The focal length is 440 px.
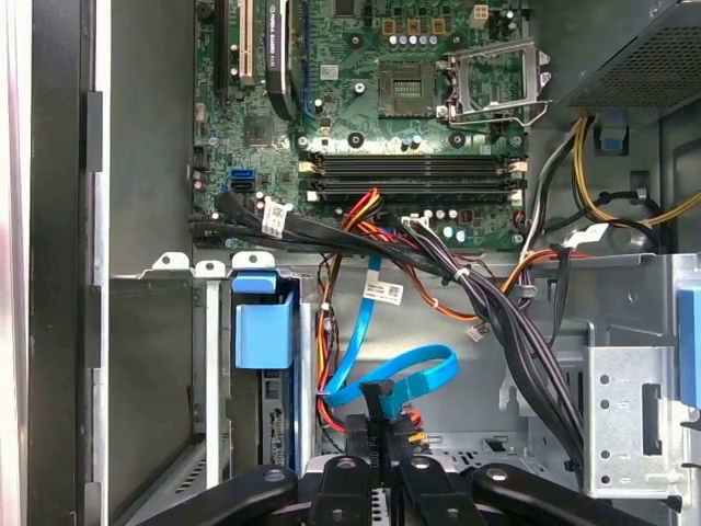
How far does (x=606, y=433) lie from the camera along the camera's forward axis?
17.2cm

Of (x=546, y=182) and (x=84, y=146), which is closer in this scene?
(x=84, y=146)

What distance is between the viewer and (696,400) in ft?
0.535

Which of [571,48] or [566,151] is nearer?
[571,48]

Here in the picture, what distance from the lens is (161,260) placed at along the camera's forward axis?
0.586 ft

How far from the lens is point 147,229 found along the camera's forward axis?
9.46 inches

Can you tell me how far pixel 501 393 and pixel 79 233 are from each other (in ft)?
0.808

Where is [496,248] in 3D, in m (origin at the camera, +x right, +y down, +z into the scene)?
(0.110, -0.014, 0.321)

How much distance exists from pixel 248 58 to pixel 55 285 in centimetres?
21.9

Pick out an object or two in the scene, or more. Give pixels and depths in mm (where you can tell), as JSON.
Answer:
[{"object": "cables", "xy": [482, 297]}, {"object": "green motherboard", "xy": [362, 122], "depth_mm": 322}]

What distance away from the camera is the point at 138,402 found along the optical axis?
23.7 cm

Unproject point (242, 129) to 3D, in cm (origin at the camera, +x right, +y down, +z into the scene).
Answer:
(-7.8, -10.2, 32.1)

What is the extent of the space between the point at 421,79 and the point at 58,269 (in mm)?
267

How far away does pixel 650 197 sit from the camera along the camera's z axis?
32.5 cm

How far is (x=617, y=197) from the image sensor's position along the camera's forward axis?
1.071 ft

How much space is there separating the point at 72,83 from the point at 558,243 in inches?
11.26

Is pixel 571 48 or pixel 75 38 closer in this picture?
pixel 75 38

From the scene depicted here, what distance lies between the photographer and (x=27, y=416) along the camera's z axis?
16.1 centimetres
